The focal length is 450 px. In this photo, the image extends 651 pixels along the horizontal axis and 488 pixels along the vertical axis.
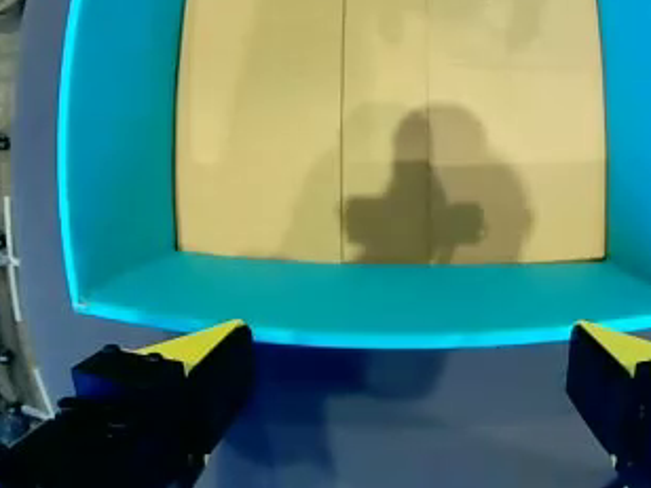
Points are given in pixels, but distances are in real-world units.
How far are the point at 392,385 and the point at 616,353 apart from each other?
1.012ft

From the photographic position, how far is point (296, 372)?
383 mm

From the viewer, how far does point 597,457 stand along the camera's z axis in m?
0.352

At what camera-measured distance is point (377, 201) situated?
1.105 ft

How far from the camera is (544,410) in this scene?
35.1cm

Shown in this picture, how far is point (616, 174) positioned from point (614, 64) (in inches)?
3.40

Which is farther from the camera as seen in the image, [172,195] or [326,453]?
[326,453]

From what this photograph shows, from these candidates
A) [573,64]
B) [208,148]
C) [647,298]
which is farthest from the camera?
[208,148]

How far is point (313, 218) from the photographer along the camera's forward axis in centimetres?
34.8

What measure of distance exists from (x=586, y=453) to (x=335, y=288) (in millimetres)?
308

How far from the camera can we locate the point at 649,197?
23.6 centimetres

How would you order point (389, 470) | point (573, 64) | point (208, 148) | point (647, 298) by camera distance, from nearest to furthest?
point (647, 298), point (573, 64), point (208, 148), point (389, 470)

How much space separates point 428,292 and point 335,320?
0.070 metres

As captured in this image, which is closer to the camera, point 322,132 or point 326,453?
point 322,132

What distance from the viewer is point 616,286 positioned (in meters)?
0.242

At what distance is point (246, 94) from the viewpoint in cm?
34.1

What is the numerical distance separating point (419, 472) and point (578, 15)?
0.431 m

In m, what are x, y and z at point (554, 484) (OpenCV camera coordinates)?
(0.212, 0.258, 0.365)

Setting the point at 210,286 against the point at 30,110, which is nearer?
the point at 210,286

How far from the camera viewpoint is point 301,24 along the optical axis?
1.057 ft

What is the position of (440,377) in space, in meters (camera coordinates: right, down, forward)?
(0.092, 0.116, 0.360)

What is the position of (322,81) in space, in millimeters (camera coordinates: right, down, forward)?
(-5, -124, 328)

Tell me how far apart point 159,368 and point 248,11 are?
1.067 feet
